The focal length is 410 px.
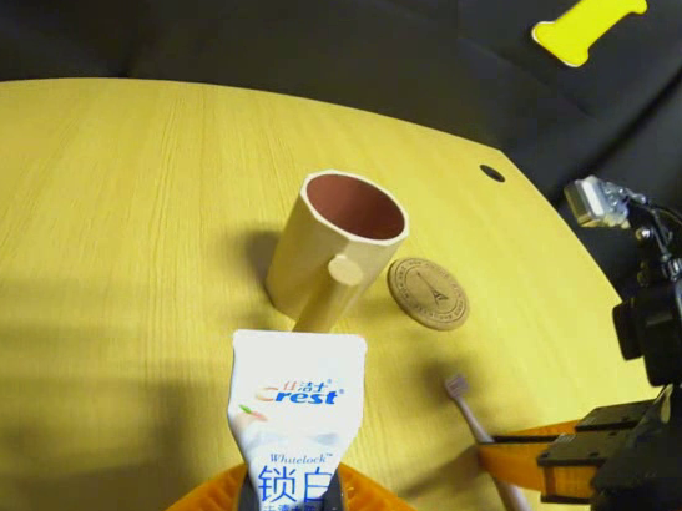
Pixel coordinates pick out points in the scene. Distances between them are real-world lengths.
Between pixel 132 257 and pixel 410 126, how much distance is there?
1.914ft

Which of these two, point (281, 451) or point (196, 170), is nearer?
point (281, 451)

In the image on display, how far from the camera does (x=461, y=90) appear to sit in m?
0.633

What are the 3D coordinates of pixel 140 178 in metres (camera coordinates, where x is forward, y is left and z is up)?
(0.352, 0.193, 0.091)

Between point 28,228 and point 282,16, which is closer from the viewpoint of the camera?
point 28,228

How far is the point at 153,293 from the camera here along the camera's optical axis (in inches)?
10.60

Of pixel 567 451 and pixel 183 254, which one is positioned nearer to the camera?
pixel 567 451

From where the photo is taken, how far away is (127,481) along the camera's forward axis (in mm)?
169

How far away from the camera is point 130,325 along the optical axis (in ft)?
0.798

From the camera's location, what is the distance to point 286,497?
10.5cm

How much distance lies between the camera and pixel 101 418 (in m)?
0.190

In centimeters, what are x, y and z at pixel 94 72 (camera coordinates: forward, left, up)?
(46.5, 35.8, 33.3)

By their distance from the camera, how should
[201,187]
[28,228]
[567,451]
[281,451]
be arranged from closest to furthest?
1. [281,451]
2. [567,451]
3. [28,228]
4. [201,187]

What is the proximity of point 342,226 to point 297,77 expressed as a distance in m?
0.398

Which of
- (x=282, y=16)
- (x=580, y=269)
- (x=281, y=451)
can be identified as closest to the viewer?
(x=281, y=451)

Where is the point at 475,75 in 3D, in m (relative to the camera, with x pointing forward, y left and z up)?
(0.605, -0.240, 0.358)

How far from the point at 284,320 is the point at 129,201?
0.190 m

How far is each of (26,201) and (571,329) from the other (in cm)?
63.6

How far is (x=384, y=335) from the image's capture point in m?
0.328

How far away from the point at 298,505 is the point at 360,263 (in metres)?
0.180

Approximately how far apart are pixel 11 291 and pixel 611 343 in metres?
0.704

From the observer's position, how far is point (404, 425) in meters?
0.272

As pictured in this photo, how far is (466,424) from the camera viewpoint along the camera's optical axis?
0.293m
